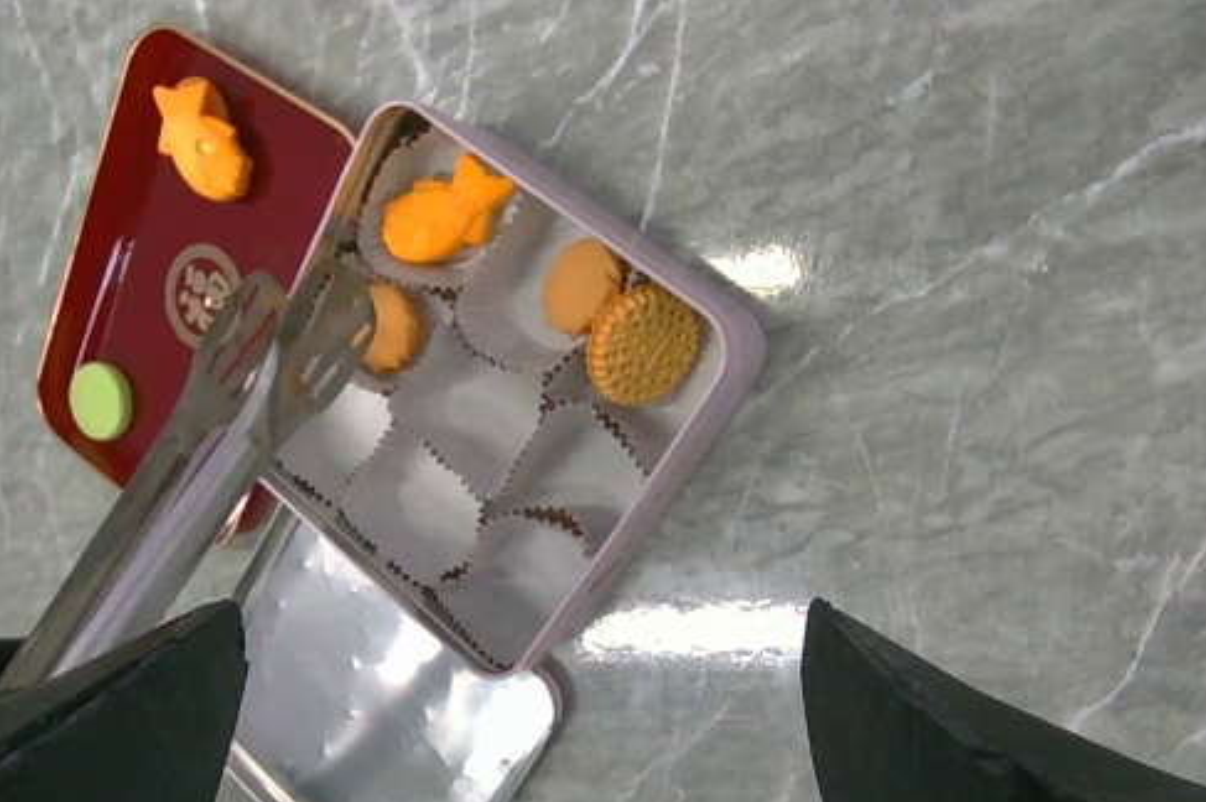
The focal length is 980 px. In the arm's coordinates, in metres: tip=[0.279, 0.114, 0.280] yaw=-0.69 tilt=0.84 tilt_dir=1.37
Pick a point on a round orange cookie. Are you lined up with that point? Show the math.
Round orange cookie: pixel (645, 340)
Going straight down, the gripper lands at: (858, 457)
Offset right in the picture ≈ -0.074 m
Offset up in the picture ≈ 0.046 m
Picture right, in the arm's axes = (cos(yaw), sin(yaw)) = (cos(-0.69), sin(-0.69)) = (0.771, -0.637)
Picture up, in the arm's axes = (-sin(yaw), cos(yaw)) = (0.637, 0.771)
Move = offset right × picture right + offset up × picture up = -0.074 × (0.771, -0.637) + 0.046 × (0.637, 0.771) = (-0.028, 0.083) m
Target = tip + move = (0.279, 0.114) + (-0.028, 0.083) = (0.251, 0.197) m
Length of the move = √((-0.028)² + 0.083²) = 0.088 m
Lined up (within 0.02 m)? 0.088 ≥ 0.02, so no
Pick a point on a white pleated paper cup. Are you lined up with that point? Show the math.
White pleated paper cup: pixel (402, 501)
Going straight down, the gripper lands at: (858, 457)
Offset right in the picture ≈ -0.198 m
Offset up in the picture ≈ -0.027 m
Picture right, in the arm's axes = (cos(yaw), sin(yaw)) = (cos(-0.69), sin(-0.69)) = (0.771, -0.637)
Picture up, in the arm's axes = (-sin(yaw), cos(yaw)) = (0.637, 0.771)
Move = offset right × picture right + offset up × picture up = -0.198 × (0.771, -0.637) + (-0.027) × (0.637, 0.771) = (-0.170, 0.105) m
Target = tip + move = (0.279, 0.114) + (-0.170, 0.105) = (0.109, 0.219) m
Length of the move = √((-0.170)² + 0.105²) = 0.200 m
Lined up (within 0.02 m)? 0.200 ≥ 0.02, so no
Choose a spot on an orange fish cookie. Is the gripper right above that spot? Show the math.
Orange fish cookie: pixel (442, 216)
Going straight down, the gripper lands at: (858, 457)
Offset right in the picture ≈ -0.176 m
Offset up in the picture ≈ 0.100 m
Picture right, in the arm's axes = (cos(yaw), sin(yaw)) = (cos(-0.69), sin(-0.69)) = (0.771, -0.637)
Picture up, in the arm's axes = (-sin(yaw), cos(yaw)) = (0.637, 0.771)
Move = offset right × picture right + offset up × picture up = -0.176 × (0.771, -0.637) + 0.100 × (0.637, 0.771) = (-0.072, 0.189) m
Target = tip + move = (0.279, 0.114) + (-0.072, 0.189) = (0.207, 0.303) m
Length of the move = √((-0.072)² + 0.189²) = 0.202 m
Lined up (within 0.02 m)? 0.202 ≥ 0.02, so no
